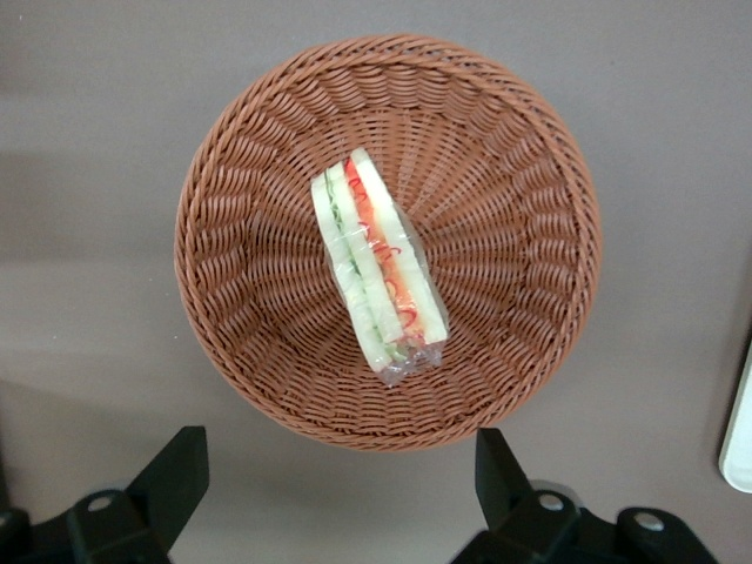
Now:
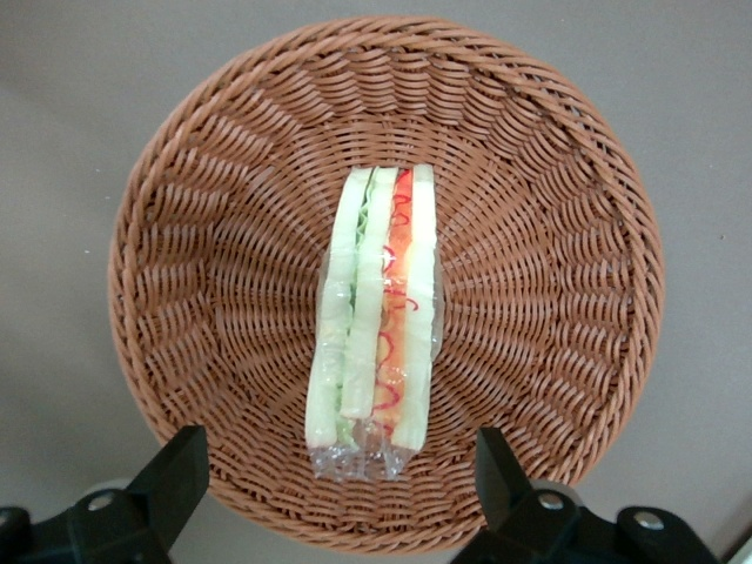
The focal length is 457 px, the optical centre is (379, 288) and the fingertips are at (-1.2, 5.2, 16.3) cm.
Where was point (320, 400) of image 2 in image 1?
[367, 341]
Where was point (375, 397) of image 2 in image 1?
[400, 322]
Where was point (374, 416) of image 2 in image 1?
[406, 333]
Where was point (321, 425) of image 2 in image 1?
[376, 356]
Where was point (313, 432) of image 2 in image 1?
[374, 362]
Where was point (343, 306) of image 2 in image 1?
[352, 276]
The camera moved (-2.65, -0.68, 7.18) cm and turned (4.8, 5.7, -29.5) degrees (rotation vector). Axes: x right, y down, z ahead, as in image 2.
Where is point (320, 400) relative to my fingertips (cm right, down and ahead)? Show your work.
Same point in image 1: (367, 341)
Lens distortion: small
Without the rotation = (367, 341) rotated by (-4.8, -5.7, 29.5) degrees = (288, 355)
Parallax in y = 355 - 400 = -45 px
Pixels from centre = 355 - 288 = 67 px
Depth = (focal length * move down - pixels from centre * move ahead) / parallax = (457 * (-0.68) - 67 * 7.18) / (-45) = (-310.76 - 481.06) / (-45) = -791.82 / (-45) = 17.6 cm
Right of the camera = (x - centre x) * depth / focal length = (320 - 379) * 17.6 / 457 = -2.3 cm
Down from the camera = (y - centre y) * depth / focal length = (400 - 288) * 17.6 / 457 = 4.3 cm
From the fingertips = (right, down, depth) - fingertips = (-2.3, 4.3, 17.6) - (-1.2, 5.2, 16.3) = (-1.1, -0.9, 1.3) cm
Between the fingers? maybe
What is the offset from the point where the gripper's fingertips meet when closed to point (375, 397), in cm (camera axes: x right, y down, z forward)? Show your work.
Same point in image 1: (400, 322)
Lens distortion: small
Without the rotation = (400, 322) rotated by (-4.8, -5.7, 29.5) degrees = (327, 354)
Parallax in x = 327 - 375 = -48 px
Pixels from centre = 327 - 379 = -52 px
Depth = (focal length * move right - pixels from centre * move ahead) / parallax = (457 * (-2.65) - (-52) * 7.18) / (-48) = (-1211.05 - (-373.36)) / (-48) = -837.69 / (-48) = 17.5 cm
Right of the camera = (x - centre x) * depth / focal length = (375 - 379) * 17.5 / 457 = -0.2 cm
Down from the camera = (y - centre y) * depth / focal length = (397 - 288) * 17.5 / 457 = 4.2 cm
From the fingertips = (right, down, depth) - fingertips = (-0.2, 4.2, 17.5) - (-1.2, 5.2, 16.3) = (1.0, -1.0, 1.2) cm
Between the fingers? maybe
